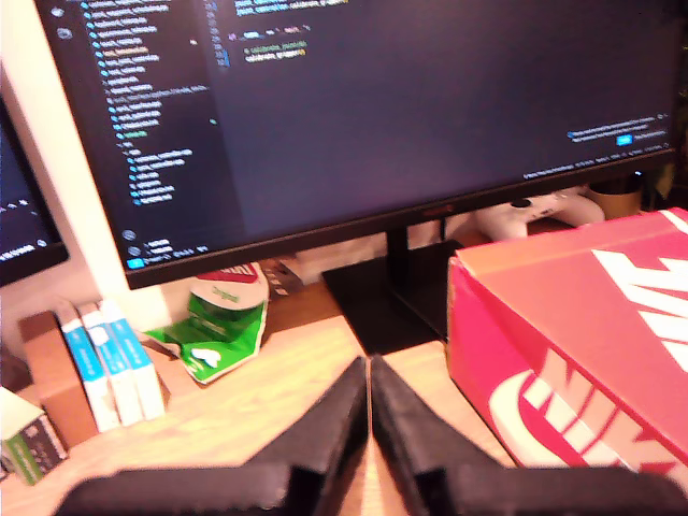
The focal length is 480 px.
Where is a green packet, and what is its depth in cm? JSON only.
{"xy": [220, 316], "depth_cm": 52.1}
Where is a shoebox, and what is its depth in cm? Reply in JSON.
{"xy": [581, 334], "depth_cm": 28.3}
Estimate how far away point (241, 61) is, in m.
0.365
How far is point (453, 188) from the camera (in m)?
0.455
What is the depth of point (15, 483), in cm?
37.1
